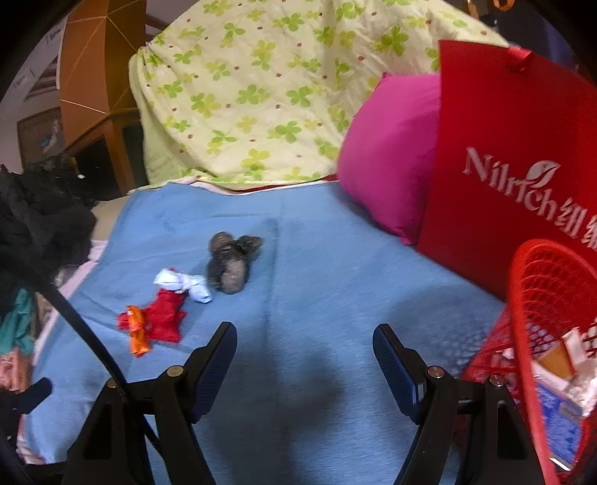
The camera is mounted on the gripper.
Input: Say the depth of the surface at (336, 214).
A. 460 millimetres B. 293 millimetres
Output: A
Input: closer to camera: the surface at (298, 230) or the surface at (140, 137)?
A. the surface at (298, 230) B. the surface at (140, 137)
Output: A
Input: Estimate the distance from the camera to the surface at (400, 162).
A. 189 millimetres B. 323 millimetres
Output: B
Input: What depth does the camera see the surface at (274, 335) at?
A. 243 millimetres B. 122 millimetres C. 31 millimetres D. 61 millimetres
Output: A
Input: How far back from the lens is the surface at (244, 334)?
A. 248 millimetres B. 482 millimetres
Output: A
